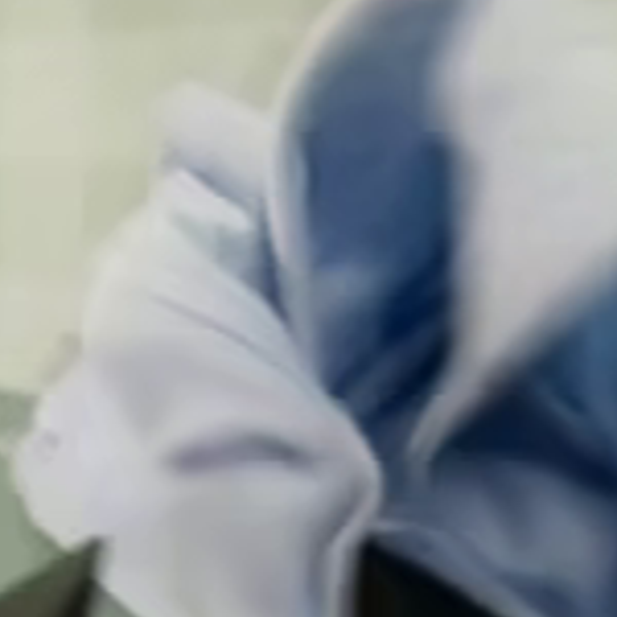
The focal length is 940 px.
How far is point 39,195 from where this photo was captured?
1.014ft

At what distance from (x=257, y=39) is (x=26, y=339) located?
127mm

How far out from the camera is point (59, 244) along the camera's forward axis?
306 millimetres

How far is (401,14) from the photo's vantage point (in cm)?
25.1

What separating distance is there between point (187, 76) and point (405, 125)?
67mm

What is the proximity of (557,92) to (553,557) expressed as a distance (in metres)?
0.115

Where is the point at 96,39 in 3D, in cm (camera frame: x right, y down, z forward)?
(-6.6, -8.3, 29.4)

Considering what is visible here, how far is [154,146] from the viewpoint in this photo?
28.5 centimetres

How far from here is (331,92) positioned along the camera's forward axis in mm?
262

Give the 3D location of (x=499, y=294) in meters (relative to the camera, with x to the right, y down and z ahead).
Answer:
(0.049, -0.003, 0.250)

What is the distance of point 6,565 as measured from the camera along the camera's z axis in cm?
32.7

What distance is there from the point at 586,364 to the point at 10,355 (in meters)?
0.188

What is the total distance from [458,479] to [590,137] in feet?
0.297

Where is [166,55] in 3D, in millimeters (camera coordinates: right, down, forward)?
(-42, -74, 281)

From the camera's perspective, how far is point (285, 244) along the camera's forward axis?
26.7 centimetres

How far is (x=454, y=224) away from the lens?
0.254 m

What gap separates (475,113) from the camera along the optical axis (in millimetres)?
249

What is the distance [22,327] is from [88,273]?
0.036 m
